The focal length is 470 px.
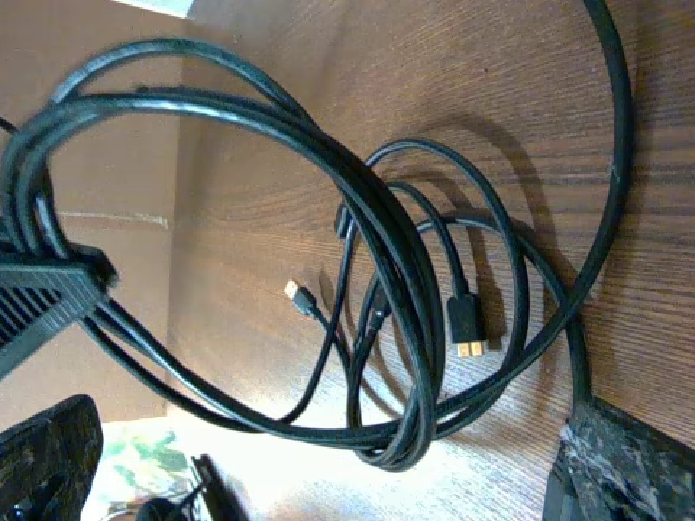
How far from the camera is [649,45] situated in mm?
159

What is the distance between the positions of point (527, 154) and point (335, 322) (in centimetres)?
17.8

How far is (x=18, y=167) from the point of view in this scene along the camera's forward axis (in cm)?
14.7

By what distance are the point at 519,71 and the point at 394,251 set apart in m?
0.122

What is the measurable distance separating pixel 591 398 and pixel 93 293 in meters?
0.189

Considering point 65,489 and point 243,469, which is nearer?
point 65,489

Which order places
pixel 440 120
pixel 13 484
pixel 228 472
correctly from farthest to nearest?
pixel 228 472
pixel 440 120
pixel 13 484

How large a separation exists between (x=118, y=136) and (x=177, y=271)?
0.935 feet

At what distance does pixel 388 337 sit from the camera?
11.20 inches

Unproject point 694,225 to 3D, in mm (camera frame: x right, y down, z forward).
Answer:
(106, -11, 146)

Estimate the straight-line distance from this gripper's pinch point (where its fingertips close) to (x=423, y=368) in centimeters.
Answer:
5.5

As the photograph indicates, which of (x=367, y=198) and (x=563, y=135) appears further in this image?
(x=563, y=135)

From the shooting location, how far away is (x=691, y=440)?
14.5cm

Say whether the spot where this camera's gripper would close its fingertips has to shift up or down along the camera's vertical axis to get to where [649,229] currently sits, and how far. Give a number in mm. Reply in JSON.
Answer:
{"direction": "up", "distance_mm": 45}

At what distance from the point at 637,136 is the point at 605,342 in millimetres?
72

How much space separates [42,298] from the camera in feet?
0.577

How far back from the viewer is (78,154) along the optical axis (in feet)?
2.817

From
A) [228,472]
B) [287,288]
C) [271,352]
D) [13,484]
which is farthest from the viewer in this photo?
[228,472]

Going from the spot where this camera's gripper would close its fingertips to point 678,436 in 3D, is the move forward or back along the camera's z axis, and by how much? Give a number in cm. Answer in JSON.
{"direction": "forward", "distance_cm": 5.3}

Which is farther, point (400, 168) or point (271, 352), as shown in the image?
point (271, 352)

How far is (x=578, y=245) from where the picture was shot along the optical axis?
0.587 ft

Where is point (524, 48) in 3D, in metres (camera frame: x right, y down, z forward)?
(0.076, -0.091, 0.203)

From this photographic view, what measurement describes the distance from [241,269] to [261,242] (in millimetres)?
73

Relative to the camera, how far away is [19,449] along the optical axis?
0.232 ft

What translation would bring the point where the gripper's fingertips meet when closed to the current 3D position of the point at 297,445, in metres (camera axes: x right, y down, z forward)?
(-0.039, 0.120, 0.297)

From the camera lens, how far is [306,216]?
39.3 cm

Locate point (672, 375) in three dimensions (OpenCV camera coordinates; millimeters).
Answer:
(102, 36, 150)
